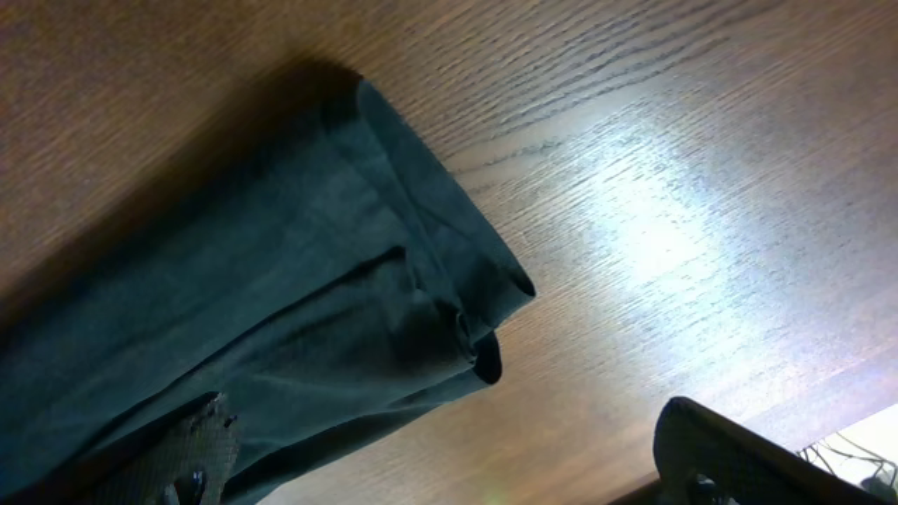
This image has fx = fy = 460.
Ignoring sideways offset, the dark cloth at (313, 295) is ahead of the fingertips along the gripper's axis by 96 mm.
The lateral shift required before the jaws line up with the dark cloth is 56 mm left.
